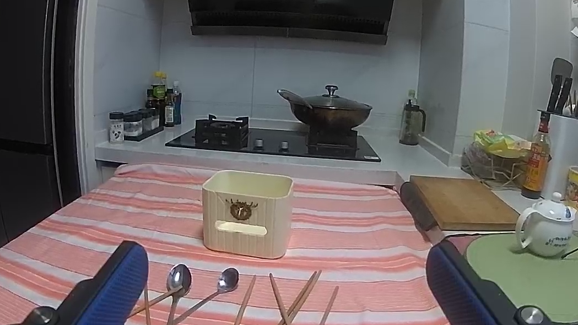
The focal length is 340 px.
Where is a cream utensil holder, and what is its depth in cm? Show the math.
Location: (247, 207)
Edges: (203, 209), (290, 218)
Apparent size = sqrt((290 - 203)^2 + (218 - 209)^2) = 87 px
Physical size: about 16.2 cm
Depth = focal length * physical size / apparent size = 340 * 16.2 / 87 = 63.3 cm
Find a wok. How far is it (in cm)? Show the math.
Location: (326, 110)
Edges: (288, 103), (369, 111)
Apparent size = sqrt((369 - 288)^2 + (111 - 103)^2) = 81 px
Physical size: about 30.3 cm
Depth = focal length * physical size / apparent size = 340 * 30.3 / 81 = 127.2 cm
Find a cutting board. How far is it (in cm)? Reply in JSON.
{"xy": [461, 205], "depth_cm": 69.2}
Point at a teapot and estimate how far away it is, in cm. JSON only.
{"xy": [544, 229], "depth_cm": 43.9}
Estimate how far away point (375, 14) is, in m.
1.337
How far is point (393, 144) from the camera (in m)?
1.422
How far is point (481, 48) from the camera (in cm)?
100.4
